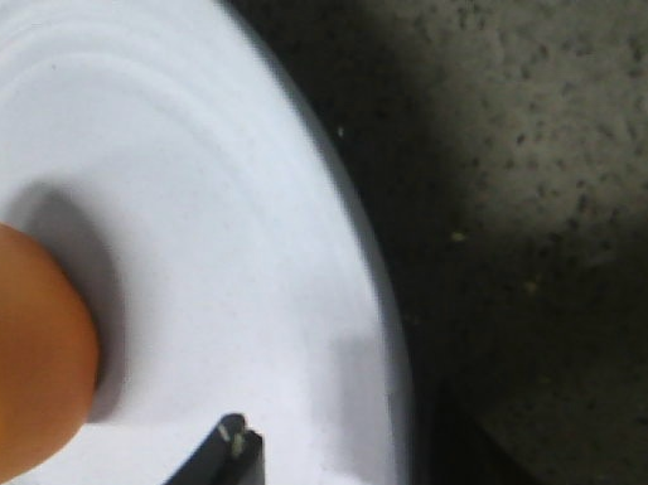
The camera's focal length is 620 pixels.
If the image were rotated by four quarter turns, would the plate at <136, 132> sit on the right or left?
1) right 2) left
2
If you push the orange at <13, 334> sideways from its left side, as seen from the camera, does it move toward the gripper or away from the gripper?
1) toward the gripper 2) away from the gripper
1
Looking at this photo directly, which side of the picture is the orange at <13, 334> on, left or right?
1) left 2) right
1
